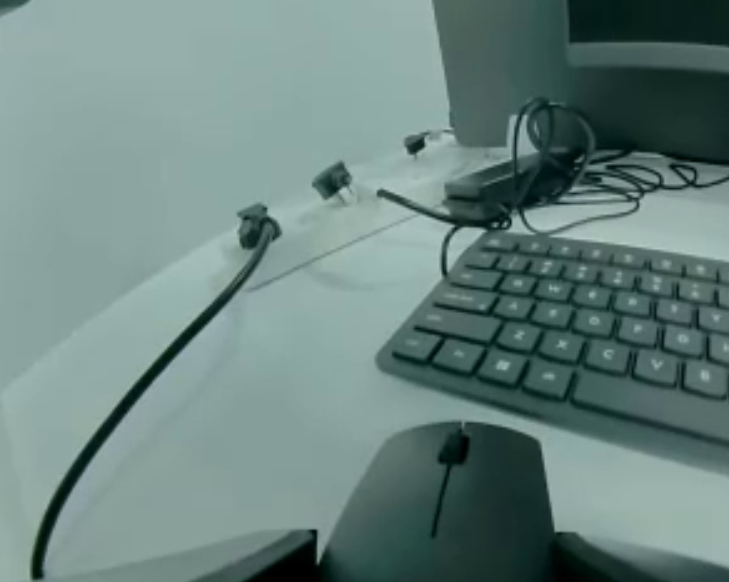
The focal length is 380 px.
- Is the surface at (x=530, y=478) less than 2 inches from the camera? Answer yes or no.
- no
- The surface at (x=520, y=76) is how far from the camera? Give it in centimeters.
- roughly 41.3 centimeters
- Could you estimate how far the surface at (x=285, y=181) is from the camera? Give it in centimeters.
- roughly 132.8 centimeters
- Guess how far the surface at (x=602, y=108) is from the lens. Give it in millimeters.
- roughly 374 millimeters
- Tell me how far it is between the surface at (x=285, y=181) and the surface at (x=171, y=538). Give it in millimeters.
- roughly 1306 millimeters
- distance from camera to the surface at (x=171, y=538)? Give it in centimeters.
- roughly 12.8 centimeters
